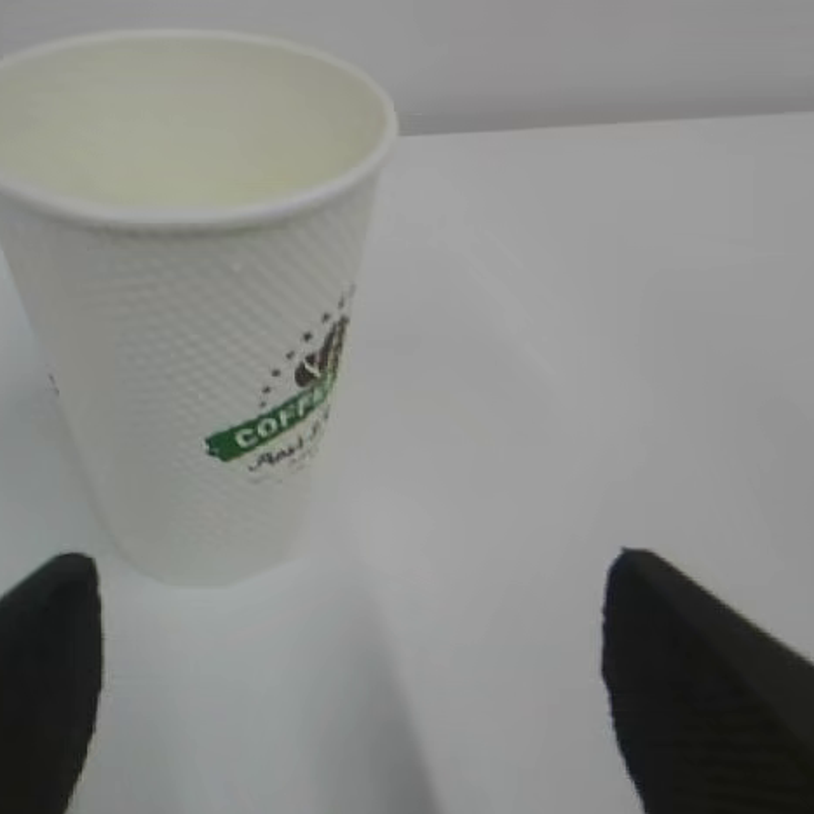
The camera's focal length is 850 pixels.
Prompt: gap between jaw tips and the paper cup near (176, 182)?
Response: 138 mm.

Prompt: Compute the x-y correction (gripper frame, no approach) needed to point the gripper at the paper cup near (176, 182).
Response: 44 mm left and 44 mm up.

